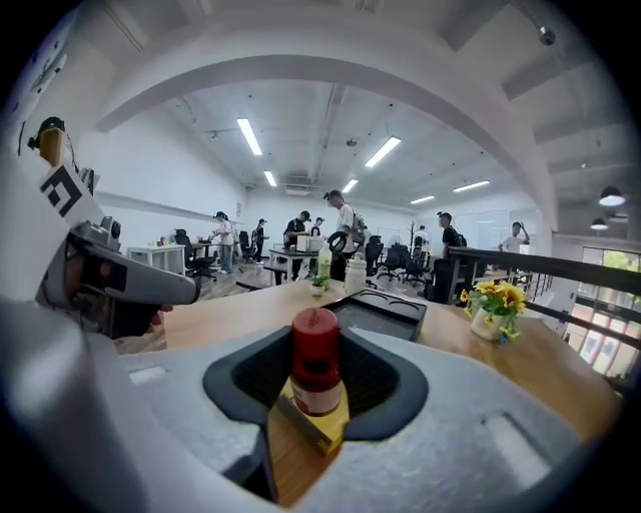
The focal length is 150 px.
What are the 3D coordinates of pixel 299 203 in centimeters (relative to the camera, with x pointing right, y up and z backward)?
(-75.7, 193.6, -566.0)

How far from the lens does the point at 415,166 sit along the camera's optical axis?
3.864m

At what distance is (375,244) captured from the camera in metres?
2.858

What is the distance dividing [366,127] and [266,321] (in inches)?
157.21

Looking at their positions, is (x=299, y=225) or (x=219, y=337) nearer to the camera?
(x=219, y=337)

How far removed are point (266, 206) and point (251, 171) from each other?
4.691 feet

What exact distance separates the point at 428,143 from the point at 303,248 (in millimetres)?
3912

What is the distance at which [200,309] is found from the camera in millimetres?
380

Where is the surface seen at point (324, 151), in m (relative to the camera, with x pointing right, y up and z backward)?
(0.120, 2.739, -3.609)

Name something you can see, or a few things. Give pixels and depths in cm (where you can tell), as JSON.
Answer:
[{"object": "yellow tray", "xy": [323, 427]}, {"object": "bottle", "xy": [315, 366], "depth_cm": 8.6}]

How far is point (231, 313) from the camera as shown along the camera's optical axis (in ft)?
1.300

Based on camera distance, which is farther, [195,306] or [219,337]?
[195,306]

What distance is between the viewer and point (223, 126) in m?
2.375

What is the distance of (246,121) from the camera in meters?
1.830

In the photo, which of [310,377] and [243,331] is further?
[243,331]

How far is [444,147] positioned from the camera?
8.795ft

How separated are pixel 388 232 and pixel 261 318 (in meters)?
5.980

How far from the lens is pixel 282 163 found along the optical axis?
14.239 ft
